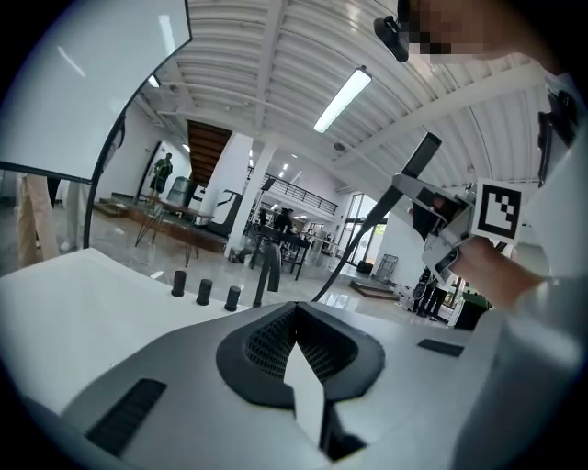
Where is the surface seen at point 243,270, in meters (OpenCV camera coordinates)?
(-0.924, 0.656, 2.363)

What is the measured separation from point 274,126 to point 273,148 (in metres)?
0.49

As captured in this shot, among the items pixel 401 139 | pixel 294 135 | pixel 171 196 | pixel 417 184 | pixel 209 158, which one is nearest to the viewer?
pixel 417 184

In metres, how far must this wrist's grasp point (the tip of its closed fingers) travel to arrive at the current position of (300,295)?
2.30

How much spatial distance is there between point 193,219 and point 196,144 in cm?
229.9

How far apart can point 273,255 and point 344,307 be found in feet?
8.30

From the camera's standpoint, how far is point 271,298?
175.9 centimetres

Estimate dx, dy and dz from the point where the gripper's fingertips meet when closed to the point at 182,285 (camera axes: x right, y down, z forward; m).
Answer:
(-0.398, 0.124, 0.276)

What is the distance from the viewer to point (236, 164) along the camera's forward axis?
357.0cm

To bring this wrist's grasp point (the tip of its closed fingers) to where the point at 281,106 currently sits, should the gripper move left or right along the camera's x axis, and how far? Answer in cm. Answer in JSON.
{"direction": "left", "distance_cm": 25.2}

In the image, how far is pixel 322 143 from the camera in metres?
2.67

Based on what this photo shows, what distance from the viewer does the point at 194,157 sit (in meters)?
3.33

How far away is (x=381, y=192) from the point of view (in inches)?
145.44

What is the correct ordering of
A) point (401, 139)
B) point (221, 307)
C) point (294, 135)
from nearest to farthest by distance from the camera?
1. point (221, 307)
2. point (401, 139)
3. point (294, 135)

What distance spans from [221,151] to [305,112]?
8.670 feet

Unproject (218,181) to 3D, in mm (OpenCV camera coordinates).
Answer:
(-1777, -1214, 2847)

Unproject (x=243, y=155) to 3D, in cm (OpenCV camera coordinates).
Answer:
(-162.3, -243.0, 381.9)

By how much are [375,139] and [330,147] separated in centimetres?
109.0

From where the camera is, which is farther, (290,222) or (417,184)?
(290,222)

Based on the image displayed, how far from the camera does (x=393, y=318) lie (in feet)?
7.50

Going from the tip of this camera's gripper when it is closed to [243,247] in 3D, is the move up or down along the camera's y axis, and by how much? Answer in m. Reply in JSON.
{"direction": "down", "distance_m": 0.223}

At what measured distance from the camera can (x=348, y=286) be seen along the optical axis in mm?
3731

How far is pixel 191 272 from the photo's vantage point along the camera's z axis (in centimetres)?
155.7

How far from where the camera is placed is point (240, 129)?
8.256ft

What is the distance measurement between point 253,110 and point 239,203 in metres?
2.00
